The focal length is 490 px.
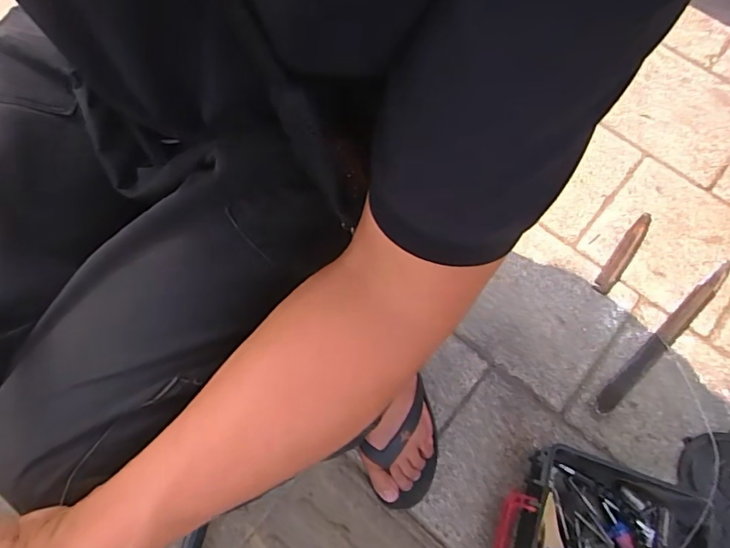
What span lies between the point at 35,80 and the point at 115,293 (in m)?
0.18

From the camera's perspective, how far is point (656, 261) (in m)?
0.85

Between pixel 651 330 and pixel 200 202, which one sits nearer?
pixel 200 202

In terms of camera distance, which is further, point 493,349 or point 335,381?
point 493,349

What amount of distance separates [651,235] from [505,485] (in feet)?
1.60

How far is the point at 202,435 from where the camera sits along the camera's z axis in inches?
10.30

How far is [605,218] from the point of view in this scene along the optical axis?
0.87 meters

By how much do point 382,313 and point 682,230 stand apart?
31.76 inches

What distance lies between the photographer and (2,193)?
33.6 cm

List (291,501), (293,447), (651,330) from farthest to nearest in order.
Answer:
(651,330) > (291,501) > (293,447)

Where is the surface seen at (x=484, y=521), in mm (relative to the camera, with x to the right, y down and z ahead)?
(169, 348, 698)

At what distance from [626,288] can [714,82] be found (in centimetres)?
48.0

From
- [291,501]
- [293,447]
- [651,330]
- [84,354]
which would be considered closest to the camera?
[293,447]

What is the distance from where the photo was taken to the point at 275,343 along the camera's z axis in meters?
0.28

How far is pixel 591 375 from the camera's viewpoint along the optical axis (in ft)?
2.53

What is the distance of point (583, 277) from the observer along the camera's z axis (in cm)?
83.6

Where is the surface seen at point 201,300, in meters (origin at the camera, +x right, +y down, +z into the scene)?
(-0.107, 0.017, 0.324)

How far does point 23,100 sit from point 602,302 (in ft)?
2.65

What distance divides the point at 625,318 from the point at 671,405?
0.478 feet

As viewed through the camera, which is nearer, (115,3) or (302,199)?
(115,3)

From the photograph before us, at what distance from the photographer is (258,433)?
0.26m

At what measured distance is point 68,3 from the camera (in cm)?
28.1

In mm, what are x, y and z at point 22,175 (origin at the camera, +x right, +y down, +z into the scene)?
(-240, -69, 347)
